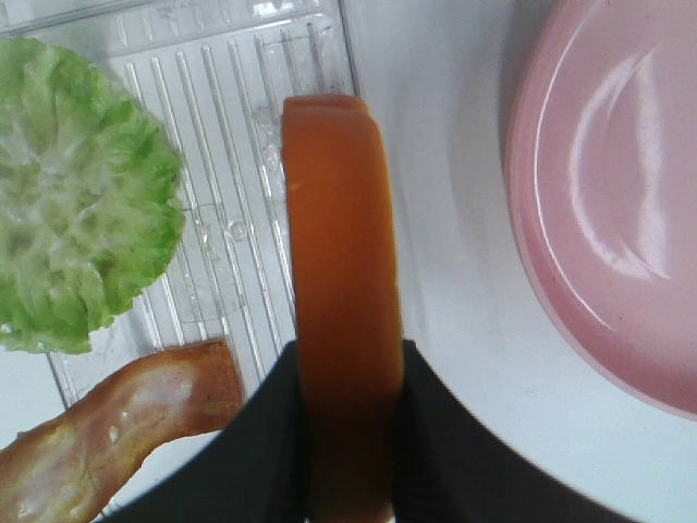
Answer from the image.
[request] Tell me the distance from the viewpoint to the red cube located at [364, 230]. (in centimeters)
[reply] No red cube in this image.
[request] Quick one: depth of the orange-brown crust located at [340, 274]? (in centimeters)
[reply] Around 9 centimeters.
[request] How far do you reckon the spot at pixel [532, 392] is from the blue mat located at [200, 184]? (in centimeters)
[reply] No blue mat visible.
